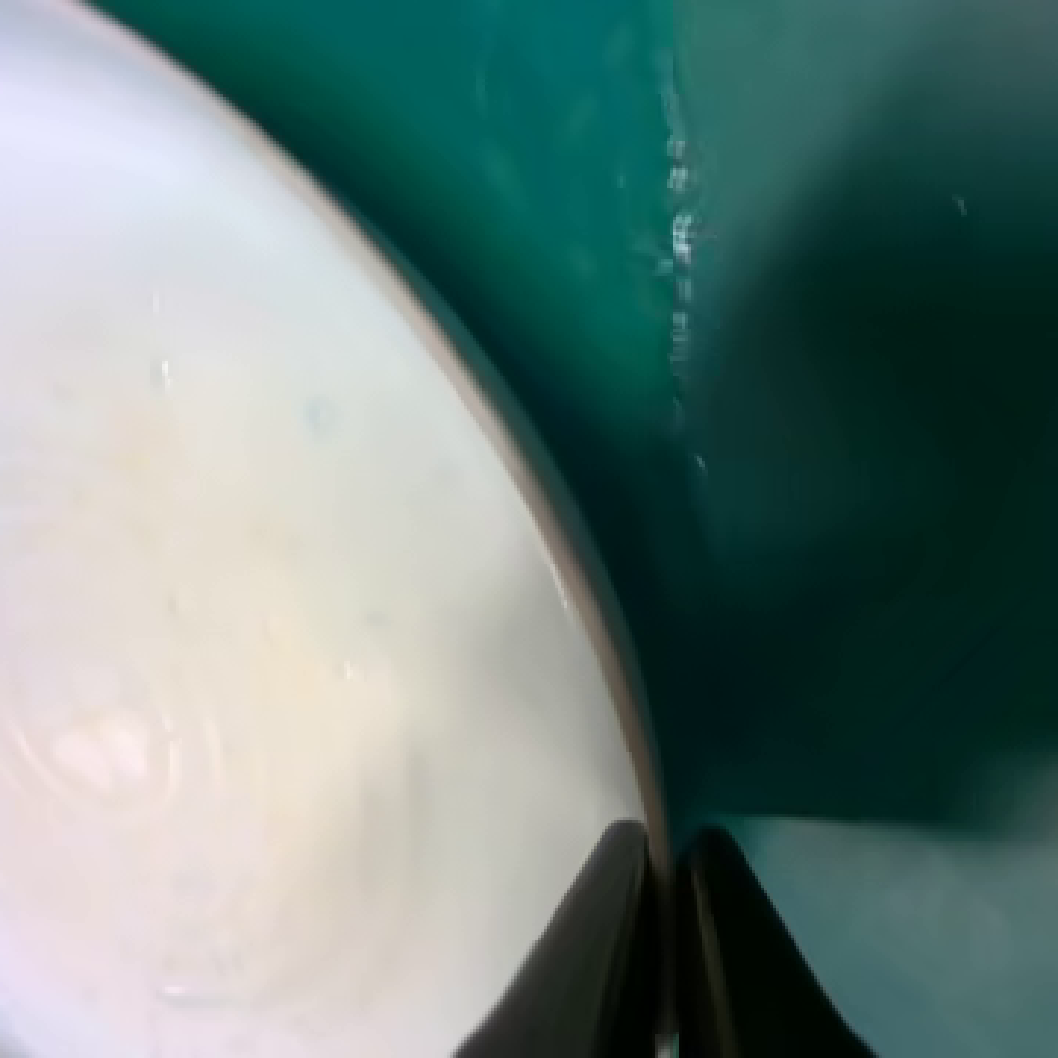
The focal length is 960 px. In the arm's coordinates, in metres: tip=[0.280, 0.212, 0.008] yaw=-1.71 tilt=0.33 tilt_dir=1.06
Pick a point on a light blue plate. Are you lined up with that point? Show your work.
Light blue plate: pixel (174, 589)
Where the gripper would land: (699, 802)
Offset right in the image ≈ -0.064 m
Offset up in the image ≈ 0.019 m
Image right, in the arm's axes = (cos(yaw), sin(yaw)) = (cos(-1.71), sin(-1.71)) = (-0.139, -0.990)
Image up, in the arm's axes = (-sin(yaw), cos(yaw)) = (0.990, -0.139)
Move = offset right · image right + offset up · image up = -0.064 · (-0.139, -0.990) + 0.019 · (0.990, -0.139) = (0.028, 0.061) m
Target = tip + move = (0.280, 0.212) + (0.028, 0.061) = (0.308, 0.273) m
Distance to move = √(0.028² + 0.061²) = 0.067 m
Lined up (within 0.02 m)? 0.067 ≥ 0.02, so no
